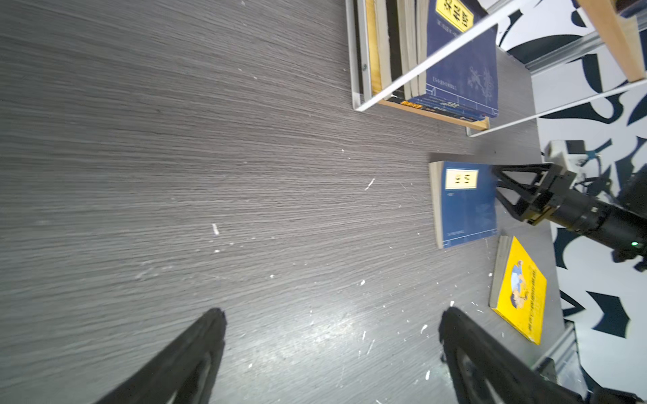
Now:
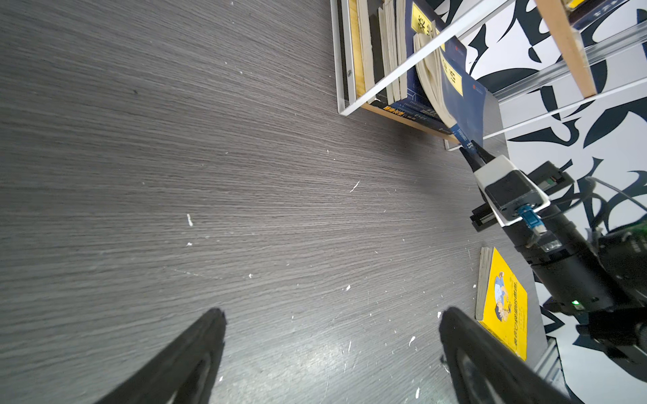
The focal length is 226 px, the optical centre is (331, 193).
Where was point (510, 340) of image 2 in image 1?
[524, 325]
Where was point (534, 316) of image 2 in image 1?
[552, 301]
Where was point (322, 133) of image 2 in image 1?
[337, 132]
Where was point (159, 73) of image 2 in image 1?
[179, 89]
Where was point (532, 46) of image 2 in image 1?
[576, 10]
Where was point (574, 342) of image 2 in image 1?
[594, 327]
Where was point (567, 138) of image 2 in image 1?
[609, 115]
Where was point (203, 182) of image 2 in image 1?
[225, 192]
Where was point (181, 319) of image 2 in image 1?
hidden
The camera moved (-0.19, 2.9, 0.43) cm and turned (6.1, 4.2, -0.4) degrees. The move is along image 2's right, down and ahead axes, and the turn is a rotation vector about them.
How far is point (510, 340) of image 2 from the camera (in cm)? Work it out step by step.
In image 1: (524, 325)
Lens distortion: small, but non-square pixels can throw off triangulation
Depth by eye ≈ 46.5 cm
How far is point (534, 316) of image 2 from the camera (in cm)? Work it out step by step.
In image 1: (552, 301)
Lens distortion: small, but non-square pixels can throw off triangulation
Depth by eye ≈ 60.1 cm
